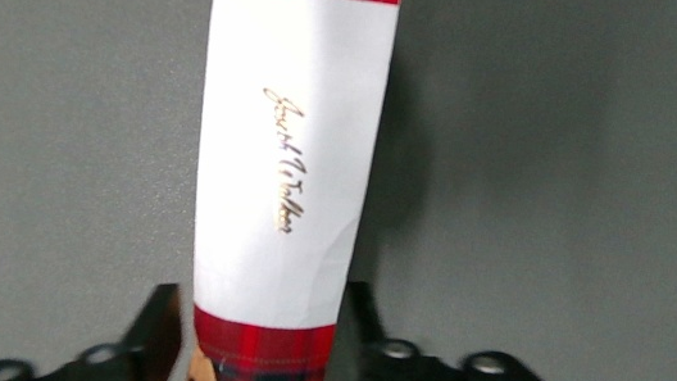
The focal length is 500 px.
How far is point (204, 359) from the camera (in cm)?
11.2
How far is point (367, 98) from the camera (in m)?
0.103
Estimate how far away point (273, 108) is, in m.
0.102
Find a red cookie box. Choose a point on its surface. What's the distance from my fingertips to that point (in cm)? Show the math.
Where the fingertips would meet: pixel (258, 298), depth ≈ 16.3 cm
Red cookie box: pixel (298, 145), depth ≈ 10.3 cm
Ahead = object depth − fingertip depth = 10.3 − 16.3 = -6.0 cm
Right of the fingertips ≈ 1.3 cm
Down from the fingertips ≈ -5.1 cm
Total distance = √(ahead² + right² + down²) = √((-6.0)² + 1.3² + (-5.1)²) = 8.0 cm
